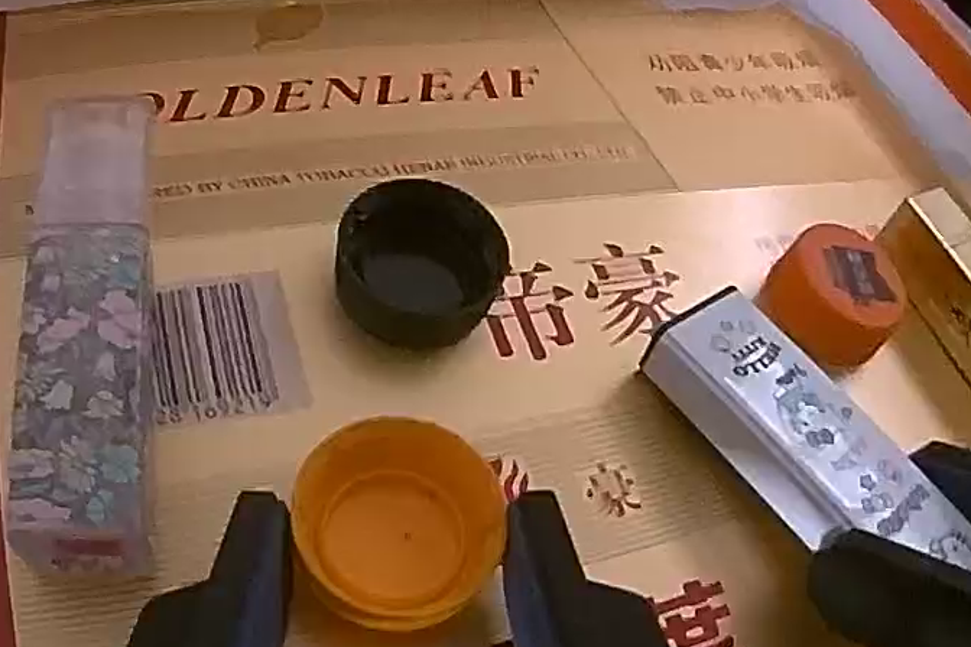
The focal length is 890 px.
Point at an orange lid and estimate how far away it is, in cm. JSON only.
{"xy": [835, 295], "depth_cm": 16.5}
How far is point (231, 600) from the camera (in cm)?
9.4
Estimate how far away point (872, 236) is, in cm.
19.7
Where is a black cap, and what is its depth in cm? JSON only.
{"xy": [421, 263], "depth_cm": 16.1}
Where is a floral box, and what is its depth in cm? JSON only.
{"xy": [84, 357], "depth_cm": 12.1}
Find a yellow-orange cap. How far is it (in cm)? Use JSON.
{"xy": [399, 540], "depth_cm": 12.4}
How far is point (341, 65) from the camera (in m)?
0.207
